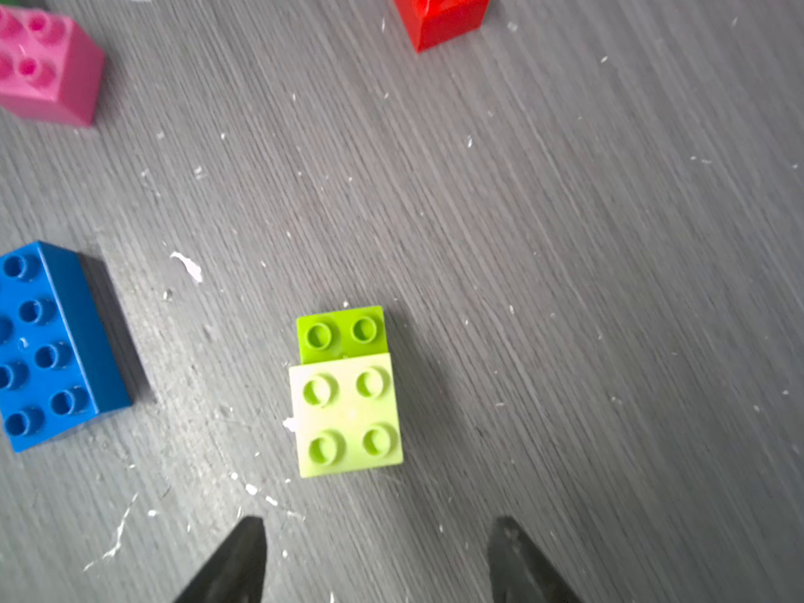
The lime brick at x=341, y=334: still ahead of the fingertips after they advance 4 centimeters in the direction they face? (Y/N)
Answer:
Y.
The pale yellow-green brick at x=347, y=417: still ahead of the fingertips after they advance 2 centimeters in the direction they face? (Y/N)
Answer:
Y.
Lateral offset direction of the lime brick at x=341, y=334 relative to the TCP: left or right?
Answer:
Left.
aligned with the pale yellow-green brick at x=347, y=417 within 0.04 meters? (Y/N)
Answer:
Y.
